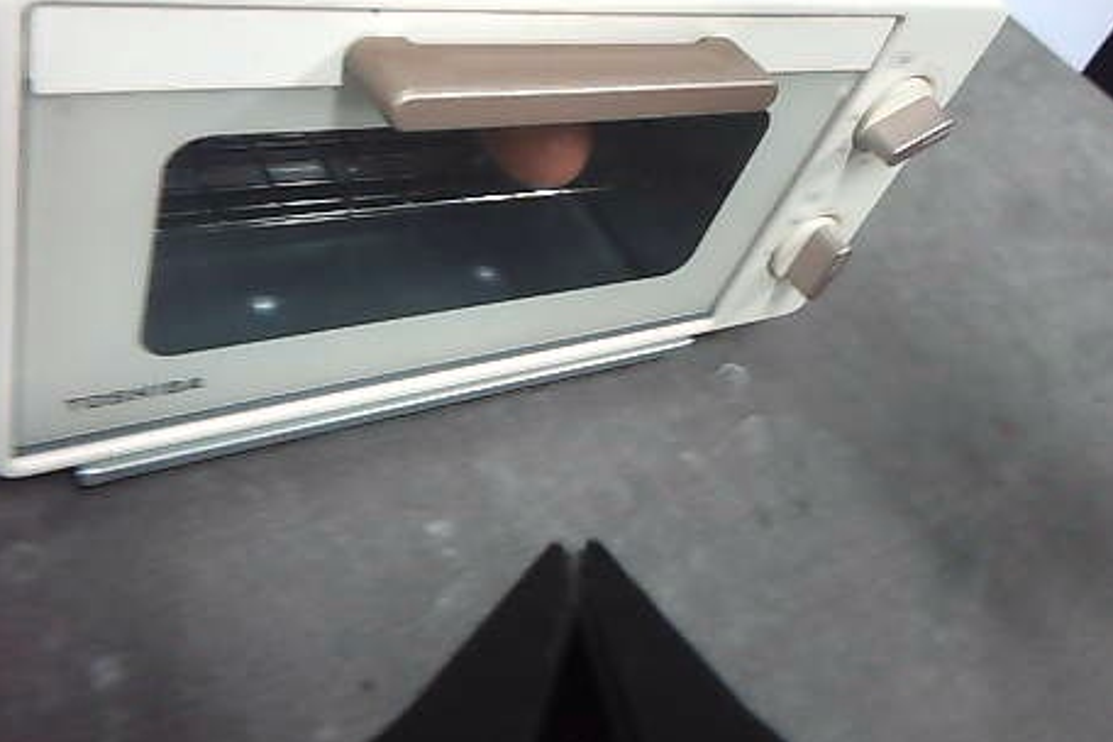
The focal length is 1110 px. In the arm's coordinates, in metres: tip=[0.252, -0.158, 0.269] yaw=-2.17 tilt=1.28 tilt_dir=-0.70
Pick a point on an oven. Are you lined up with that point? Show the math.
Oven: at (438, 86)
Where the gripper would land, going straight down: below the image
Error right in the image ≈ -0.025 m
Error up in the image ≈ 0.174 m
Image right, in the arm's axes = (cos(yaw), sin(yaw)) = (cos(-2.17), sin(-2.17)) = (-0.564, -0.826)
Image up, in the arm's axes = (-sin(yaw), cos(yaw)) = (0.826, -0.564)
Move = error right × image right + error up × image up = -0.025 × (-0.564, -0.826) + 0.174 × (0.826, -0.564) = (0.158, -0.077) m
New position = tip + move = (0.252, -0.158) + (0.158, -0.077) = (0.410, -0.235) m
Length of the move = √(0.158² + (-0.077)²) = 0.176 m
Lined up (within 0.02 m)? 0.176 ≥ 0.02, so no
